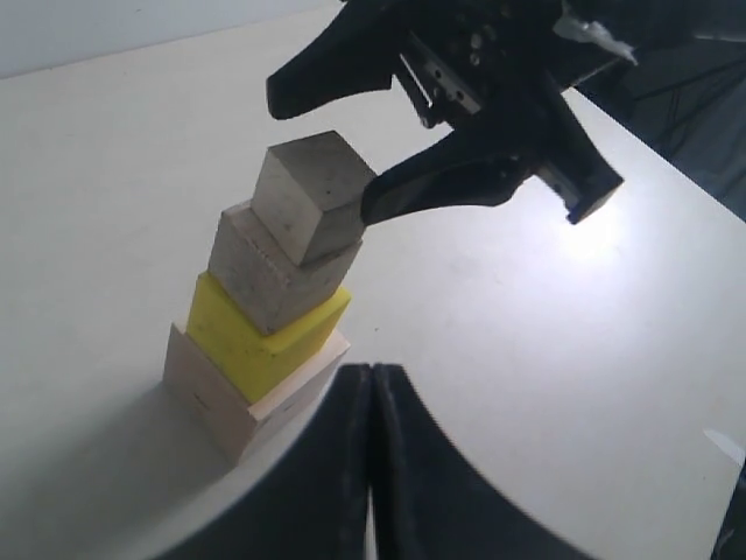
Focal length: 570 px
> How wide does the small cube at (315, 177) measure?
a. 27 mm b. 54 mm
b.
